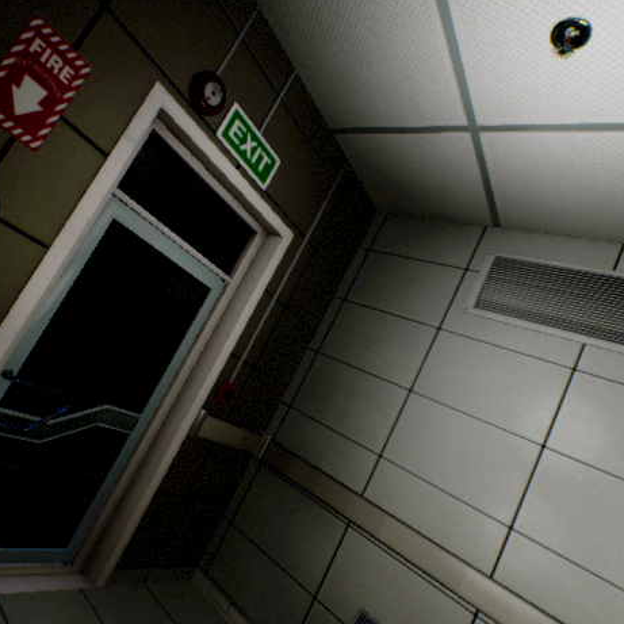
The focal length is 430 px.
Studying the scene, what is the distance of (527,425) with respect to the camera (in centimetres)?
268

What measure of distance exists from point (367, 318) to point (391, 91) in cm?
162

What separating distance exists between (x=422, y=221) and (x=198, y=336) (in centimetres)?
203

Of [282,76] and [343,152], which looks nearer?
[282,76]

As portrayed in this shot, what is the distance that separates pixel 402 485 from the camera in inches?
112

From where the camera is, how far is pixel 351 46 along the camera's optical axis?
232 centimetres

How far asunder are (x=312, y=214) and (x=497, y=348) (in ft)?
5.06

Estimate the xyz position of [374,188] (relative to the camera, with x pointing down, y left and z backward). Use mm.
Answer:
(-983, -477, -3512)

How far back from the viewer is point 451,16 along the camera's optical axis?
1953 mm

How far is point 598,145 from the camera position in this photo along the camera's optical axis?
7.43 feet

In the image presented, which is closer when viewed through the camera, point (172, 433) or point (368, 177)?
point (172, 433)

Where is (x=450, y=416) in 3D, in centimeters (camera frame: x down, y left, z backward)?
(67, -87, -289)

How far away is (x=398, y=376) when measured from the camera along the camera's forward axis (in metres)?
3.15

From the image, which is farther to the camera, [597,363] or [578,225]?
[578,225]

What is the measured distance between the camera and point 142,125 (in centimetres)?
198

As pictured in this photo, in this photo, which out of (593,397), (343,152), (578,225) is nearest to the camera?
(593,397)

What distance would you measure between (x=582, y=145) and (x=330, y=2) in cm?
143

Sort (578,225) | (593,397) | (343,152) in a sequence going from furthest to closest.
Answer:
(343,152), (578,225), (593,397)

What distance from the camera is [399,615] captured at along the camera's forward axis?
255 centimetres

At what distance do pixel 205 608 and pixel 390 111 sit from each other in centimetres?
345

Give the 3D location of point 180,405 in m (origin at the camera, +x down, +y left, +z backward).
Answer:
(0.60, 0.86, -2.74)

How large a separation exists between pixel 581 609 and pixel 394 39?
2.92 metres

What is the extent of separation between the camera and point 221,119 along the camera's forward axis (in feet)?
7.72
